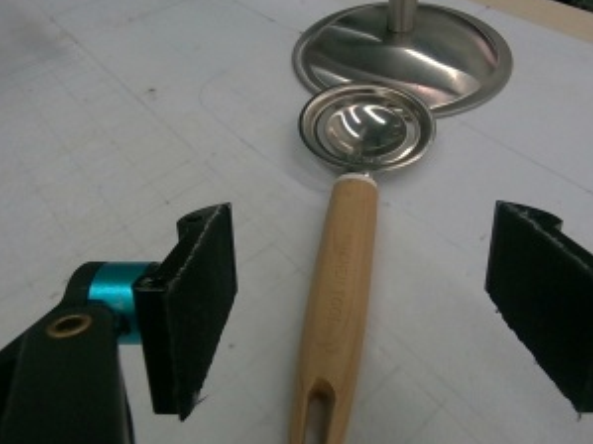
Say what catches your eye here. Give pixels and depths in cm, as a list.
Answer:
- bowl (367,127): 23.8 cm
- handle (340,298): 16.3 cm

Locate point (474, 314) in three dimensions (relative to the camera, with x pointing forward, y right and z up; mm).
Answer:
(172, 73, -38)

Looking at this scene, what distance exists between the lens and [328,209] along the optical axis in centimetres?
19.5

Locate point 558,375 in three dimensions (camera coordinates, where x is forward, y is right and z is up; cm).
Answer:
(7.8, 4.9, -2.9)

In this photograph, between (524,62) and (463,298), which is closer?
(463,298)

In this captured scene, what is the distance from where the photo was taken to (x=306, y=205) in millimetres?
215

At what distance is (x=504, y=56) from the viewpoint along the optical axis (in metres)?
0.277

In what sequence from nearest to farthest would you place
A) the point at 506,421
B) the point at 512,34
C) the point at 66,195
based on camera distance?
the point at 506,421
the point at 66,195
the point at 512,34

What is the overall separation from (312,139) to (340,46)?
9.3 cm

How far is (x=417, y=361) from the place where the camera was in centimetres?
16.3

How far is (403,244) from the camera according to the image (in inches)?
7.72

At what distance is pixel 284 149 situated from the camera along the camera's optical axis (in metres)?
0.240

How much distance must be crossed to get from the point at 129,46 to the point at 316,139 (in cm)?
18.7

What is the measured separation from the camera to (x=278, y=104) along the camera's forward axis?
0.266 meters

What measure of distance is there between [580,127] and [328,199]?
0.152 metres

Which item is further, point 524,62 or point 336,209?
point 524,62

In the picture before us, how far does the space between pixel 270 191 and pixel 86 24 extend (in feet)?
0.830

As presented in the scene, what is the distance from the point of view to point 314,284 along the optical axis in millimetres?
171
